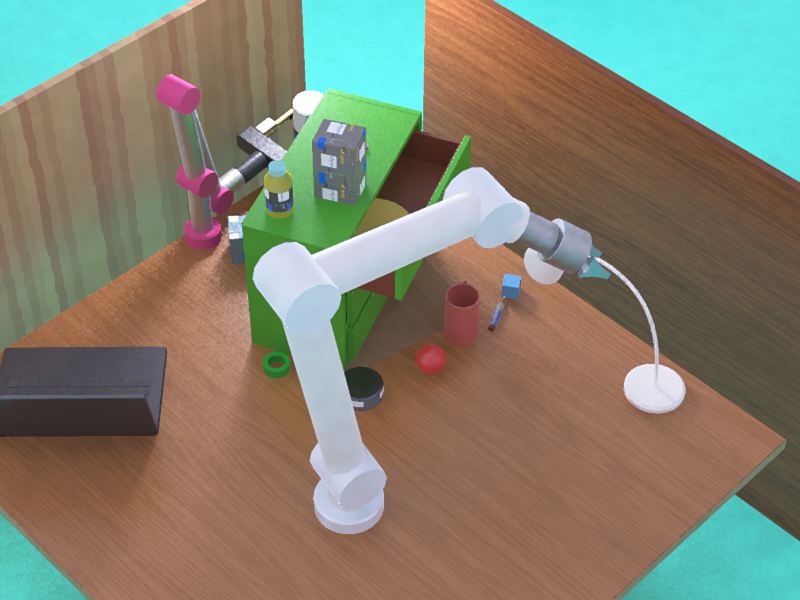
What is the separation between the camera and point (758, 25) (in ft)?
16.08

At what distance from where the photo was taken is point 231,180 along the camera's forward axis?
3.41 meters

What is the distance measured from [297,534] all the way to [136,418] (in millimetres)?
355

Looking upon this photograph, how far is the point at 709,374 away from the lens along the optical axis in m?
3.58

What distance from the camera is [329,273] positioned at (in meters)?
2.49

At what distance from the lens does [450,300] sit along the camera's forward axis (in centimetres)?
320.5

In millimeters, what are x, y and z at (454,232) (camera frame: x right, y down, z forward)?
(87, -108, 2693)

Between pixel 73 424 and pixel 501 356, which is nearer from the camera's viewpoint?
pixel 73 424

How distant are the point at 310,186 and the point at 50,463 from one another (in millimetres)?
685

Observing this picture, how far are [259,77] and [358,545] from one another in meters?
1.12

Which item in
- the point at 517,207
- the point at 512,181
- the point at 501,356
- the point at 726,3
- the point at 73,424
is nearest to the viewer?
the point at 517,207

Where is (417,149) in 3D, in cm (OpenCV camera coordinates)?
(3.4, -29.0, 324.1)

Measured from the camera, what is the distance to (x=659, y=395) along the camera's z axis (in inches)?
122.65

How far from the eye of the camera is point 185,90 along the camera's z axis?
3.08 meters

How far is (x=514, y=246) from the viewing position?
3859mm

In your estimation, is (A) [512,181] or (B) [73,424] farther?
(A) [512,181]

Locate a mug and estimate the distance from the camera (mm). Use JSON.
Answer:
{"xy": [462, 314], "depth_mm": 3156}

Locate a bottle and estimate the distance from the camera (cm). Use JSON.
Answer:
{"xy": [278, 190], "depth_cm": 295.4}

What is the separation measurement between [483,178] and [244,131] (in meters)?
0.87
